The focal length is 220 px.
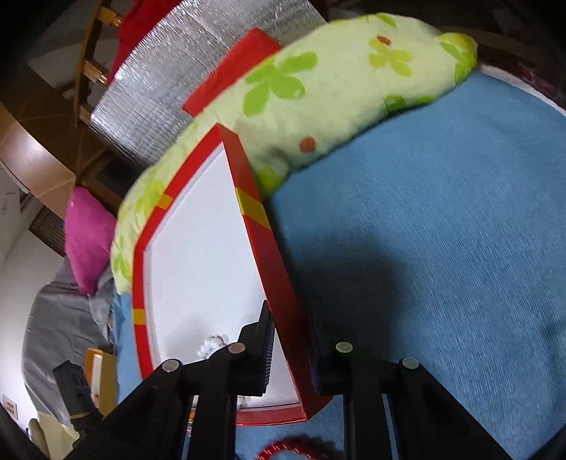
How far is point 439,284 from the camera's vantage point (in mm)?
108

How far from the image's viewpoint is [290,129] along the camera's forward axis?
198mm

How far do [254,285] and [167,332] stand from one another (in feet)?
0.496

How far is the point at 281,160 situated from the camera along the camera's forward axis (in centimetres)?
22.1

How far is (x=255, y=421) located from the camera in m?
0.104

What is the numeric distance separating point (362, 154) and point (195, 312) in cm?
22.8

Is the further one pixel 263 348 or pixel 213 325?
pixel 213 325

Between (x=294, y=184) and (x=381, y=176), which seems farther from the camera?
(x=294, y=184)

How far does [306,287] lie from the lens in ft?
0.548

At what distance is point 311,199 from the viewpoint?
8.42 inches

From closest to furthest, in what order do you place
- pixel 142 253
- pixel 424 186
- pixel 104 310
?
1. pixel 424 186
2. pixel 142 253
3. pixel 104 310

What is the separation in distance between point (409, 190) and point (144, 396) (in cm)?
20.2

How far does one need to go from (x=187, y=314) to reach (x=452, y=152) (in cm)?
29.2

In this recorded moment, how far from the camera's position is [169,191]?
0.255m

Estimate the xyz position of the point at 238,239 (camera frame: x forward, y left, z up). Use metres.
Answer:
(0.170, 0.038, 0.008)

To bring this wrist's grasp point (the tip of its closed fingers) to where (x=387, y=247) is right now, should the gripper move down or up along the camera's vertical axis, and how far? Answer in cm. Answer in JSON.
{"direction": "up", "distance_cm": 3.8}

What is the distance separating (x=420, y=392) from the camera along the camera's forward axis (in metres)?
0.049

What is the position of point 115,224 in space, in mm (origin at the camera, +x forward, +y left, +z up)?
(621, 637, 94)

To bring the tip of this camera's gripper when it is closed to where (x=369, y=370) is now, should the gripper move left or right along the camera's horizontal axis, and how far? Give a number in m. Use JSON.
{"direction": "right", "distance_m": 0.028}

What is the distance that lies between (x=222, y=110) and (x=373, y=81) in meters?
0.181

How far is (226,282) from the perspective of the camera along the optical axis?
169 millimetres

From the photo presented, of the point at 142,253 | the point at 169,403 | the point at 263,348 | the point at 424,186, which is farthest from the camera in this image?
the point at 142,253

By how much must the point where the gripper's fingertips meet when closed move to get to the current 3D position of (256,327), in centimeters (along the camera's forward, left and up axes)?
(-3.6, 1.4, 0.1)

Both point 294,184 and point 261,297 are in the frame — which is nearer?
point 261,297

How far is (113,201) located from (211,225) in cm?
85.2

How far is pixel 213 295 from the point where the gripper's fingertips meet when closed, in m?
0.078

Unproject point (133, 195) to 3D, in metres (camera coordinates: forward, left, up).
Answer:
(0.408, 0.360, 0.128)
